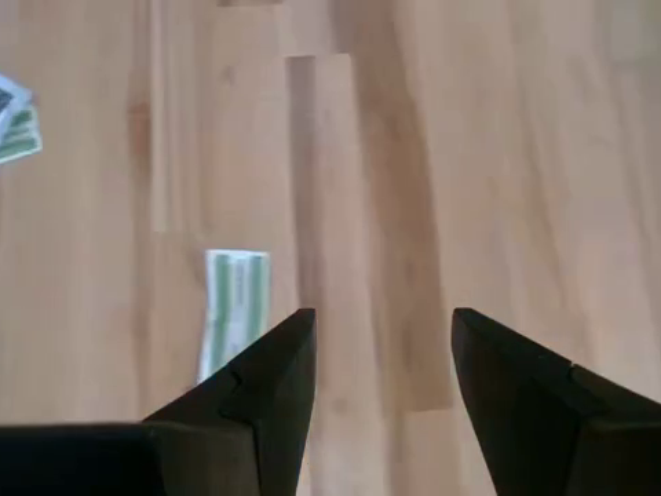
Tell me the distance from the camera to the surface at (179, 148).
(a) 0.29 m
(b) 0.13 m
(a) 0.29 m
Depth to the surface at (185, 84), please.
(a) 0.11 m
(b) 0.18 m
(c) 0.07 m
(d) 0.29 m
(d) 0.29 m
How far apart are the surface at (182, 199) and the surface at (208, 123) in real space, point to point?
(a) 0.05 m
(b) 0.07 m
(a) 0.05 m
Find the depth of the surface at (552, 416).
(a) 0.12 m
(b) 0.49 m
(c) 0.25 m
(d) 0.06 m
(d) 0.06 m
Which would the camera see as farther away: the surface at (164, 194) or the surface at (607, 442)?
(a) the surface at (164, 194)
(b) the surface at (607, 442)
(a) the surface at (164, 194)
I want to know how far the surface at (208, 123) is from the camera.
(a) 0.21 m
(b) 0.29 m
(b) 0.29 m
